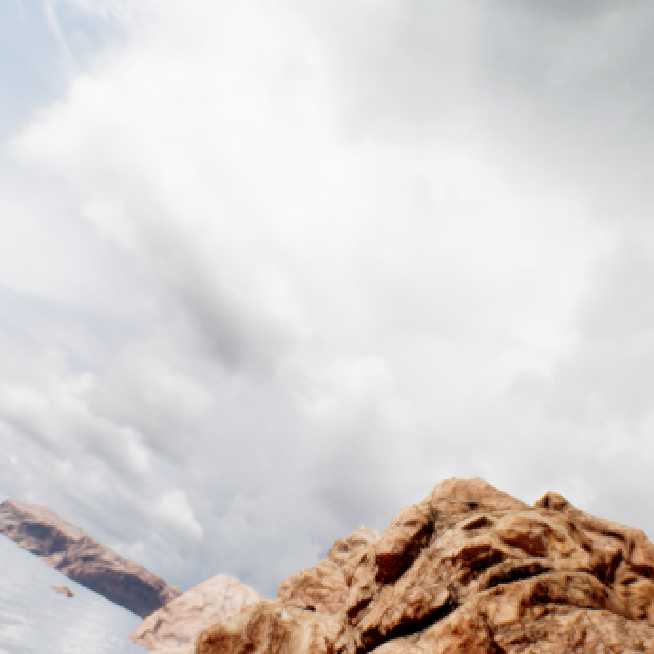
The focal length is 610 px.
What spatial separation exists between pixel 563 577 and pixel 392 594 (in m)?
7.91

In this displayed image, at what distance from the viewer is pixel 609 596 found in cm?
2705

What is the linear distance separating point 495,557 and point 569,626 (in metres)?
4.13

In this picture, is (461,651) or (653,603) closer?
(461,651)

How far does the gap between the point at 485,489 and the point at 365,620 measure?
11.0m

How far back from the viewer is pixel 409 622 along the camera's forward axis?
980 inches

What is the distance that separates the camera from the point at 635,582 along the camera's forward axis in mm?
29414

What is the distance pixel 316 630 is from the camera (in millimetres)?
34670

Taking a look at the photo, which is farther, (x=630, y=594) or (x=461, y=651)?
(x=630, y=594)

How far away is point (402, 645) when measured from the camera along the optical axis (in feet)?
76.8

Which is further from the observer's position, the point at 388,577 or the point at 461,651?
the point at 388,577

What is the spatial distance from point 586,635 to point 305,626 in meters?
18.3

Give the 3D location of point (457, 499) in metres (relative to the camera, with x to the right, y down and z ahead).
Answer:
(7.31, 9.99, 32.06)

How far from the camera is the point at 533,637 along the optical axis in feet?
75.1

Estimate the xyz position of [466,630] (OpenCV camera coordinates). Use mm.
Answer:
(5726, 12595, 22896)

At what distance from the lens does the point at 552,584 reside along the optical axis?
2533 centimetres

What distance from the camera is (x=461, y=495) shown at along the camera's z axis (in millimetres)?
32612

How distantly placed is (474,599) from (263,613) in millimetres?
19398

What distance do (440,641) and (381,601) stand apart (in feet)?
15.0

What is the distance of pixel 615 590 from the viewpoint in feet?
95.3

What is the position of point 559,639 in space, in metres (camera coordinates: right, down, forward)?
(9.63, 13.17, 22.93)
